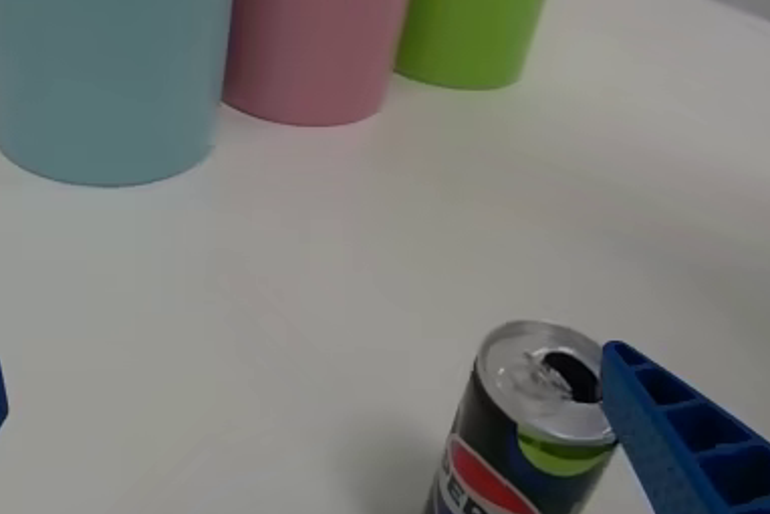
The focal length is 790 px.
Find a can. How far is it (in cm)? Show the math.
Position in the image: (529, 434)
Edge pixels: (447, 446), (587, 495)
Apparent size = √((587 - 447)² + (495 - 446)²) = 148 px
True size ≈ 4.8 cm
Depth = focal length × true size / apparent size = 790 × 4.8 / 148 = 25.6 cm
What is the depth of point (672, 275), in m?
0.488
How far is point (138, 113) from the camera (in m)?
0.470
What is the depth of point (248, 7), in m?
0.551
